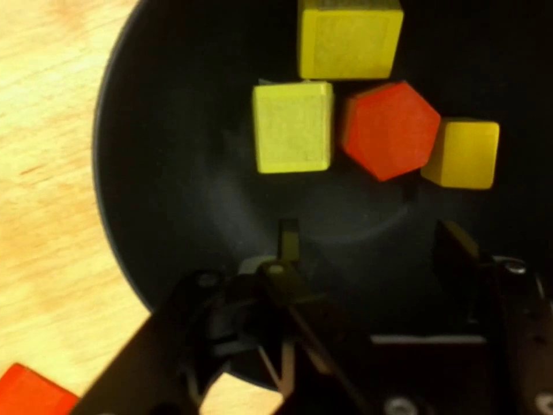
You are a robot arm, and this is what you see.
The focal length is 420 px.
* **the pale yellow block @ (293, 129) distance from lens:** 16.7 centimetres
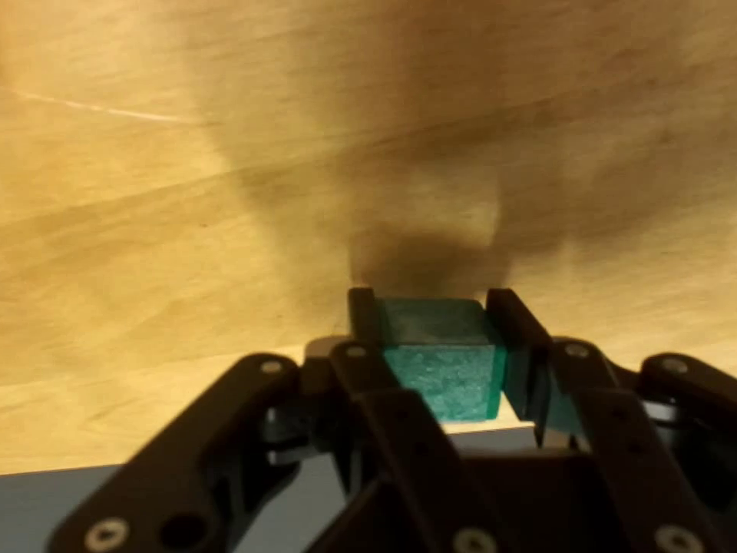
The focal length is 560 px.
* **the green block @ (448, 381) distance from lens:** 15.1 centimetres
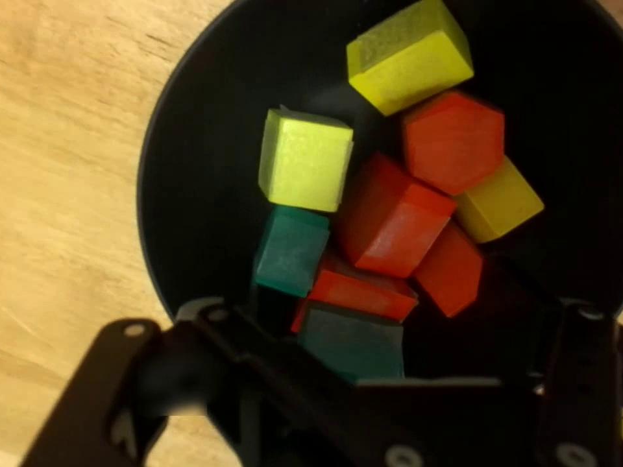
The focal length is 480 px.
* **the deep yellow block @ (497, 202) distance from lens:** 19.6 centimetres
